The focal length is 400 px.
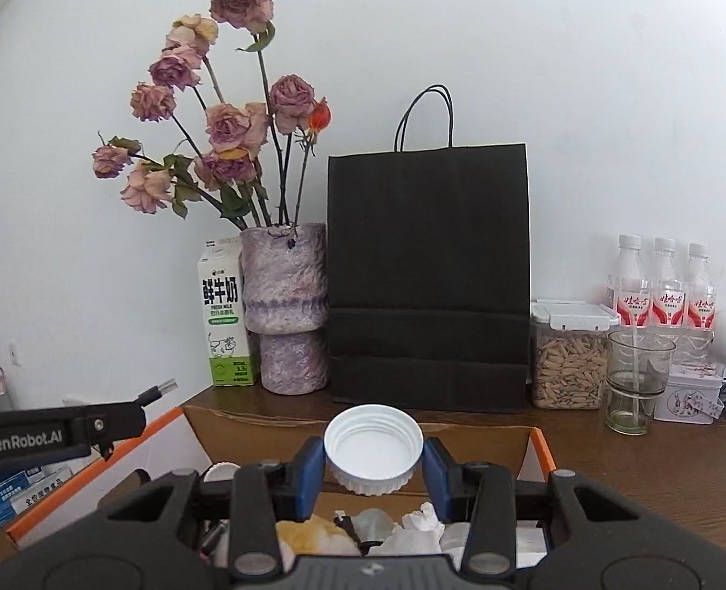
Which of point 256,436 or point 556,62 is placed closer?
point 256,436

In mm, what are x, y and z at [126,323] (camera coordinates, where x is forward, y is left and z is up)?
(805, 546, -48)

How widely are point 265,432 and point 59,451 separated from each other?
0.833 ft

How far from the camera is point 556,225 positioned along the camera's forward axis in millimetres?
518

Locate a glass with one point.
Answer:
(638, 383)

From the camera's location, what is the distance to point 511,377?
0.455 metres

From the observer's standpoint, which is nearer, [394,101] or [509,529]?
[509,529]

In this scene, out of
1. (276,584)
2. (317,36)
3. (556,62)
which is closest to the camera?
(276,584)

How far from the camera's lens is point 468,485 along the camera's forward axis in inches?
3.53

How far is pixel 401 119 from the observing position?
0.557 meters

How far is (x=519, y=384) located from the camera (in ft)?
1.484

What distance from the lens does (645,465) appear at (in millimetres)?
302

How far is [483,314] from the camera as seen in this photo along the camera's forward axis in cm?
45.8

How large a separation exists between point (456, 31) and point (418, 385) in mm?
539

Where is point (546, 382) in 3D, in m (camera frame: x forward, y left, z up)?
(0.454, -0.230, -0.104)

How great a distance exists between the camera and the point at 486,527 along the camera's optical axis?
0.201 feet

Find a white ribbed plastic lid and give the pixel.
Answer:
(373, 447)

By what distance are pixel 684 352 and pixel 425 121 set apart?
1.655 feet

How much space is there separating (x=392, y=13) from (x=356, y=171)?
1.032 ft
